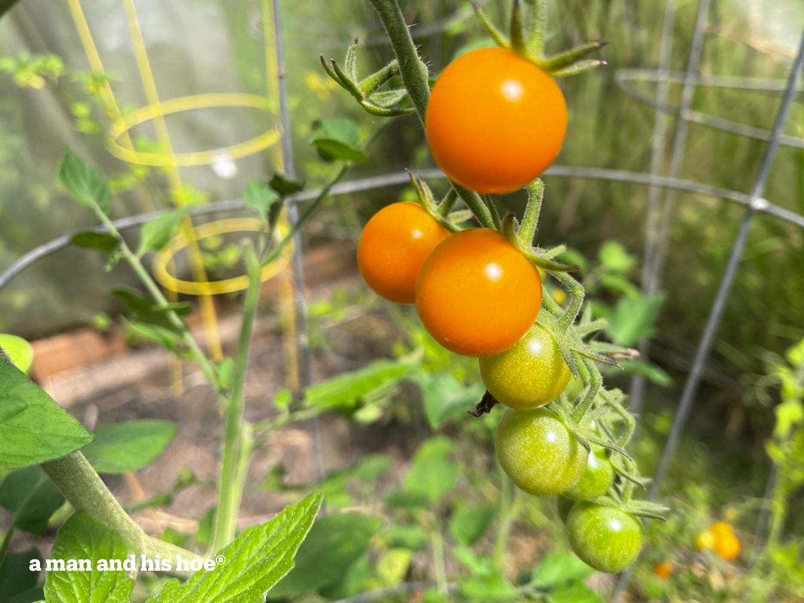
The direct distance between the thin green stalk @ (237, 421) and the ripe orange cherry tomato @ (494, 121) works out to 19.2 cm.
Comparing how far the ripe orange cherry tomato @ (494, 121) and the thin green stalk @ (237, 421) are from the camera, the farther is the thin green stalk.
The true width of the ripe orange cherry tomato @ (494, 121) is 2.7 cm.
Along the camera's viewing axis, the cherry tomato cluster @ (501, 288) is 13.8 cm out.
